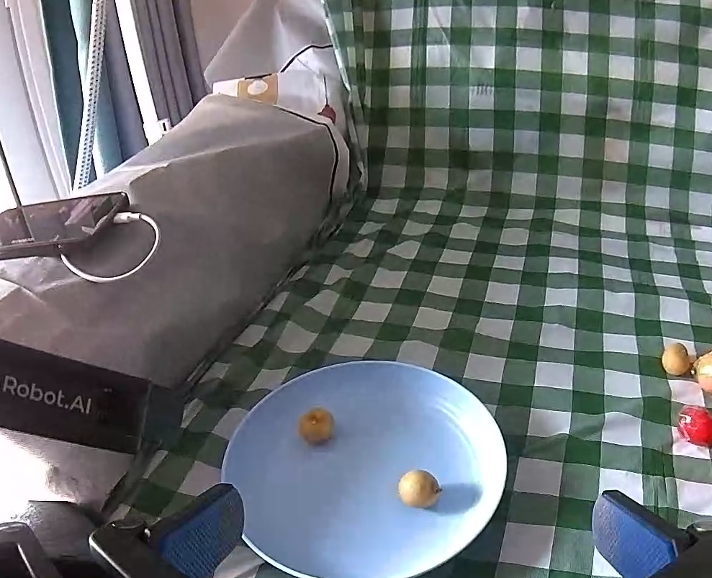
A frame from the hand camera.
Q1. Where in the image can you see the grey covered armrest? Not visible? Then just say "missing".
A1. <195, 229>

Q2. Which is nearest the camera out of the phone and pixel <106, 455>? Not visible? Then just say "missing".
A2. pixel <106, 455>

Q3. light blue plate visible? (Y/N)
A3. Y

